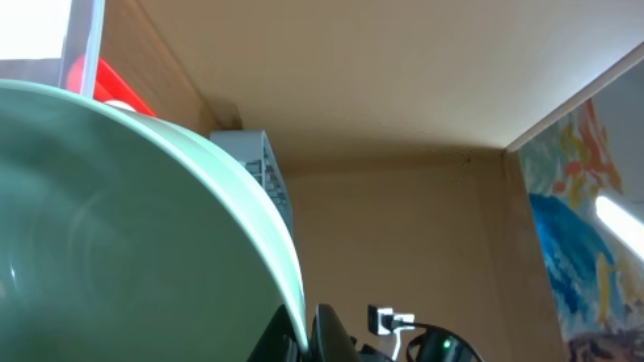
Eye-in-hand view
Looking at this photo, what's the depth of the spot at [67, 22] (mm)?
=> 220 mm
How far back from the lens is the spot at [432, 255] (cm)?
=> 121.8 cm
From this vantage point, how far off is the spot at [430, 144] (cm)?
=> 110.1 cm
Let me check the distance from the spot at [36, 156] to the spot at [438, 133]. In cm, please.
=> 98.4 cm
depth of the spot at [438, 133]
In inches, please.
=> 40.3 in
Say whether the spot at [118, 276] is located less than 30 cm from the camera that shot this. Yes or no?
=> yes
